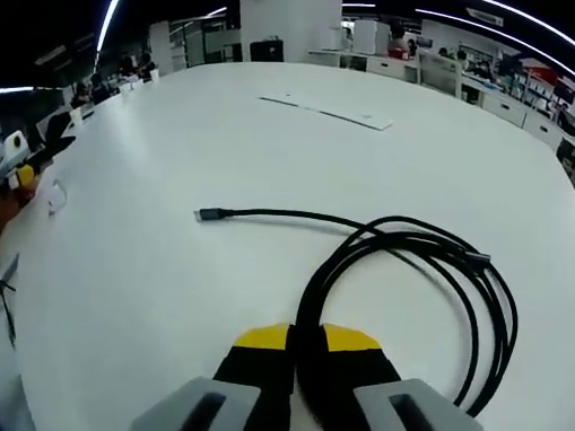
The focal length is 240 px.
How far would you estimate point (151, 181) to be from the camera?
267mm

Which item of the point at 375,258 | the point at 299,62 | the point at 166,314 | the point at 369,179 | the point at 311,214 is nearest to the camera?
the point at 166,314

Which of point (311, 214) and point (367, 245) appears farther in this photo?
point (311, 214)

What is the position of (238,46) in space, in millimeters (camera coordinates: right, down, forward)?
(-839, -2729, 3105)

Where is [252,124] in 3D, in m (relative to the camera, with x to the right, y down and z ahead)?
(-0.060, -0.152, 0.376)

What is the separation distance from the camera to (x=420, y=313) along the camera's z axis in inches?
5.11

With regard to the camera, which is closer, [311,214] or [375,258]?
[375,258]

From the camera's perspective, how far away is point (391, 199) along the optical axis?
0.713ft

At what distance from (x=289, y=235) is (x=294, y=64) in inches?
45.08

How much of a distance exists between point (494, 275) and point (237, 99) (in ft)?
1.917

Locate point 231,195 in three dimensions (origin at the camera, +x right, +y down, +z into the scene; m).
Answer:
(-0.056, -0.020, 0.232)

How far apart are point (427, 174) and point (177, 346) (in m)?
0.302

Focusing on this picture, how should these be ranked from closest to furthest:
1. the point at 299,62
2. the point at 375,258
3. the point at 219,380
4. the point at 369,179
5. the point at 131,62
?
the point at 219,380 < the point at 375,258 < the point at 369,179 < the point at 299,62 < the point at 131,62

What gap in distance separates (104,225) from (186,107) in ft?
1.390

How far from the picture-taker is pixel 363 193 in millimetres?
225

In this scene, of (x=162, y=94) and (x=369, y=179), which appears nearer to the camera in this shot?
(x=369, y=179)

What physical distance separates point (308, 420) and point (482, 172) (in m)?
0.367

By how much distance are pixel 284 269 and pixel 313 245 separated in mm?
31

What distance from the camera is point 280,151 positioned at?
0.296 m

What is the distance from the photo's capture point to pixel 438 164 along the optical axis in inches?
10.64

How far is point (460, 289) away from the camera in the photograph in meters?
0.130

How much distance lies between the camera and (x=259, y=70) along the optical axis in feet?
3.049

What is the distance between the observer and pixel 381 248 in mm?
170
